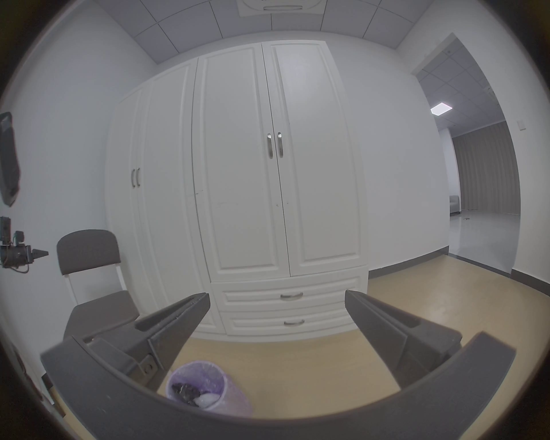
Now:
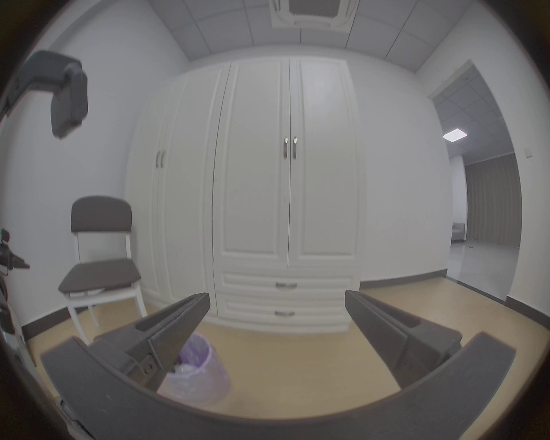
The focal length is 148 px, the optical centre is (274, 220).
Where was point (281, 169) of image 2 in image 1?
[269, 171]
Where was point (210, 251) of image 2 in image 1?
[205, 271]
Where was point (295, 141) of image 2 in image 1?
[279, 136]
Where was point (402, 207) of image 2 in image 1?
[399, 190]
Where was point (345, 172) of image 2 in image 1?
[340, 165]
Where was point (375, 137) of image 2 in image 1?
[363, 120]
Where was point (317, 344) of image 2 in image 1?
[331, 346]
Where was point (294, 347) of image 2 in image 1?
[309, 353]
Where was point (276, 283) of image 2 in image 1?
[281, 295]
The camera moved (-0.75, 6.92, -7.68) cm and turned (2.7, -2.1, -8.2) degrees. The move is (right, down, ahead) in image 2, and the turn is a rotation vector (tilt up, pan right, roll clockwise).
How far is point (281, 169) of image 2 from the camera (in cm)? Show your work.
Match in image 1: (269, 171)
Lens distortion: small
Corrected for the turn = (269, 171) rotated by (-2.7, 2.1, 8.2) degrees = (281, 179)
Parallax in y = 179 - 169 = 10 px
Pixels from centre = 179 - 220 = -41 px
Depth = (focal length · move down - pixels from centre · move ahead) / parallax = (148 · 6.92 - (-41) · (-7.68)) / 10 = (1024.16 - 314.88) / 10 = 709.28 / 10 = 70.9 cm
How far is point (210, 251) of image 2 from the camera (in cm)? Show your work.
Match in image 1: (205, 271)
Lens distortion: too large to triangulate
Depth ≈ 75.3 cm
